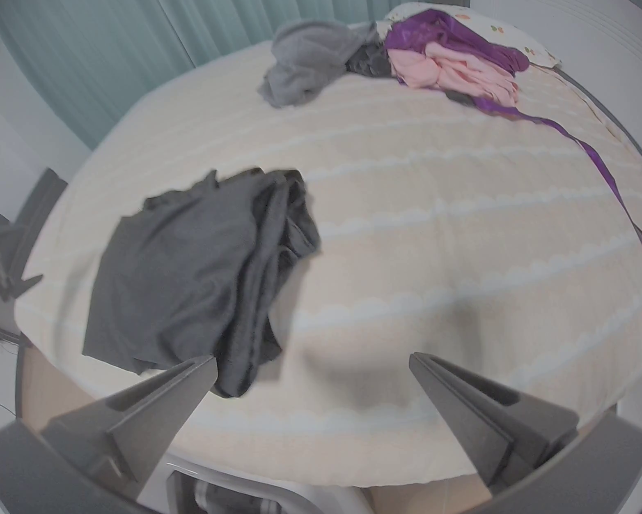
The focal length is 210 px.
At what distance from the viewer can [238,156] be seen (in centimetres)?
27.5

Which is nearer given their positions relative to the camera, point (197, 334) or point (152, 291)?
point (197, 334)

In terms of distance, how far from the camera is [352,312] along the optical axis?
0.519 ft

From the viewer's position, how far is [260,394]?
0.140m

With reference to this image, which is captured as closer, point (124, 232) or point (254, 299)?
point (254, 299)

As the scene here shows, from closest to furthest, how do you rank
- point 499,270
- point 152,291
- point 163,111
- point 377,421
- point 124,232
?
1. point 377,421
2. point 499,270
3. point 152,291
4. point 124,232
5. point 163,111

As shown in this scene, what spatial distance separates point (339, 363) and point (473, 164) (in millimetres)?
246

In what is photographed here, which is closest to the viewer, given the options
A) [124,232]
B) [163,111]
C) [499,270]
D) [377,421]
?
[377,421]

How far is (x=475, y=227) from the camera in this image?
0.556 ft

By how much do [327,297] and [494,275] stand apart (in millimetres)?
140

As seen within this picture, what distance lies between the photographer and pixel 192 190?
24.1cm

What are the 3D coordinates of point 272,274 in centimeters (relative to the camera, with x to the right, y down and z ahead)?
(-3.9, 1.4, 16.8)

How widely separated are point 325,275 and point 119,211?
1.342ft

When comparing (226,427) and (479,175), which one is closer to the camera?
(226,427)

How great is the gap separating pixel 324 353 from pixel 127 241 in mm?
283

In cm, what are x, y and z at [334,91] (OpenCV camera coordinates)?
(2.8, -29.3, 32.0)

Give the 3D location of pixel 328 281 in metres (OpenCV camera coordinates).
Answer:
(0.006, 0.020, 0.173)

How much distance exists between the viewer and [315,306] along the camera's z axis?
0.543ft

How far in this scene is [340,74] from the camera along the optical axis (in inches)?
13.46

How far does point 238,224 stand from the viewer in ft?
0.617

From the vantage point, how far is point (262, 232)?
7.27 inches

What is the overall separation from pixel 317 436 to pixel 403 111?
384mm

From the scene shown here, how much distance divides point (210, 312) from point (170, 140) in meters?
0.440
